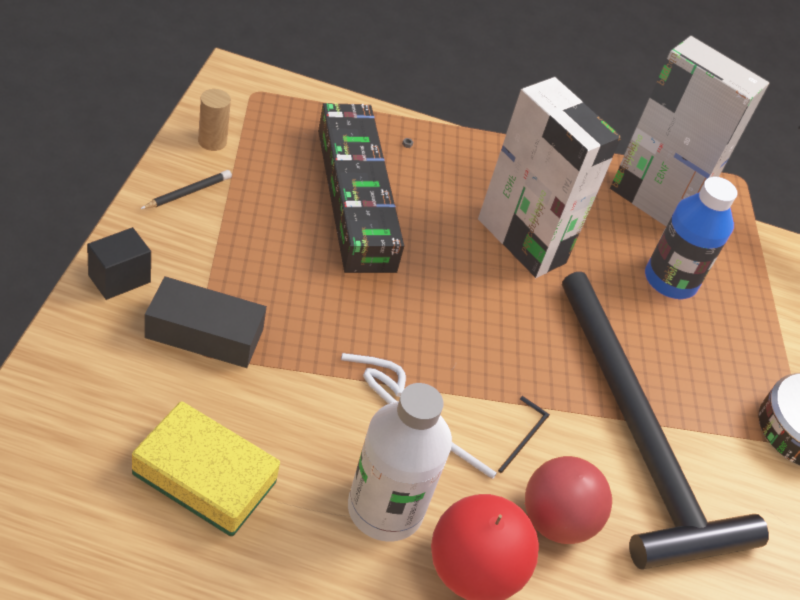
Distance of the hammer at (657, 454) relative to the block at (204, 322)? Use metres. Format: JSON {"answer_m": 0.386}
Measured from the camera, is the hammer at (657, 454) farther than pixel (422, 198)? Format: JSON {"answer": false}
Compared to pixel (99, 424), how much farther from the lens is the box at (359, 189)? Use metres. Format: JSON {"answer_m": 0.169}
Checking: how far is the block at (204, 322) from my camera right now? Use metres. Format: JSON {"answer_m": 0.908}
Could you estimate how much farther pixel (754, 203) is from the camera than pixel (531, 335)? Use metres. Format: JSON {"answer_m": 1.280}
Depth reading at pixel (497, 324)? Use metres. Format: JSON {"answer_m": 1.007}
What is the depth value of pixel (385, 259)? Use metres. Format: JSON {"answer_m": 1.008}
